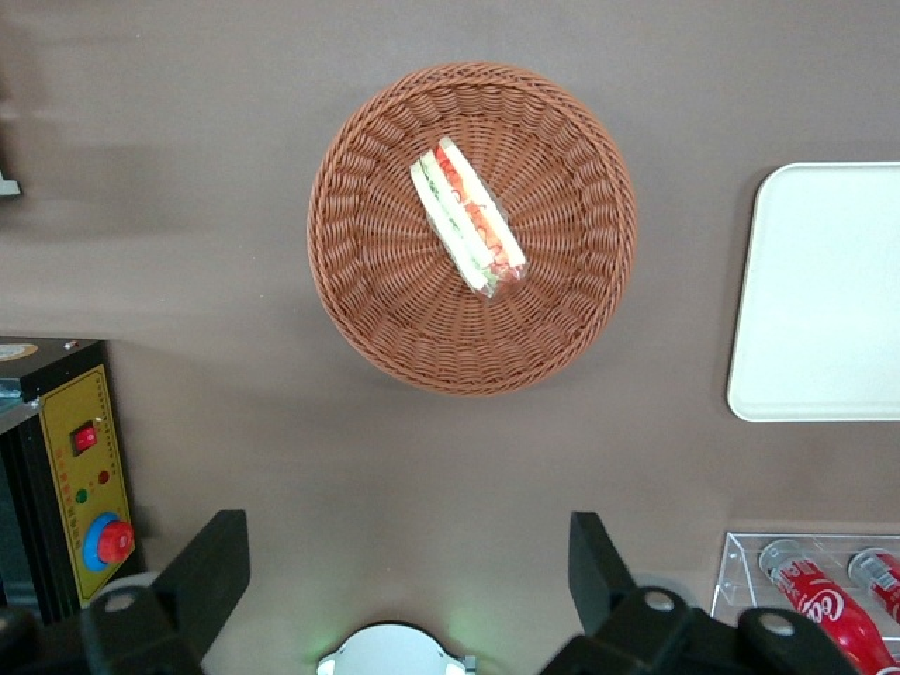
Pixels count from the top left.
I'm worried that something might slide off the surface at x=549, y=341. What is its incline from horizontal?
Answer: 56°
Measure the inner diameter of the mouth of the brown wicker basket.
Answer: 27.5 centimeters
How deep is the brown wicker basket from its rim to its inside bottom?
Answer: 4.7 centimeters
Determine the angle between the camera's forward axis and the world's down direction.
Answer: 17°
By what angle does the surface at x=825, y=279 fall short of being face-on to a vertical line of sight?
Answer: 0°
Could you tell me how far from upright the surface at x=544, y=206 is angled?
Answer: 83°
